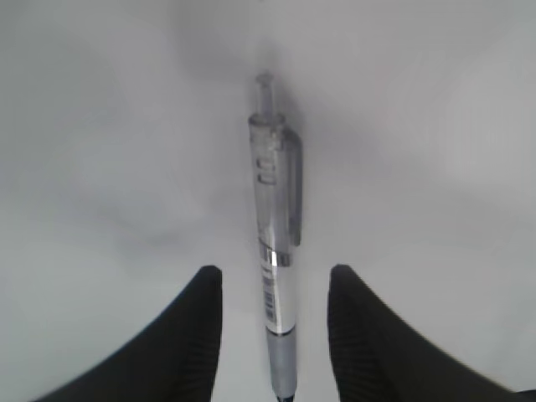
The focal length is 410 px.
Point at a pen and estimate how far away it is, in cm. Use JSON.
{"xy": [276, 277], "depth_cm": 14.3}
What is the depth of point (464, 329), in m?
0.177
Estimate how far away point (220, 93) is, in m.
0.117
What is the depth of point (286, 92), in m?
0.118
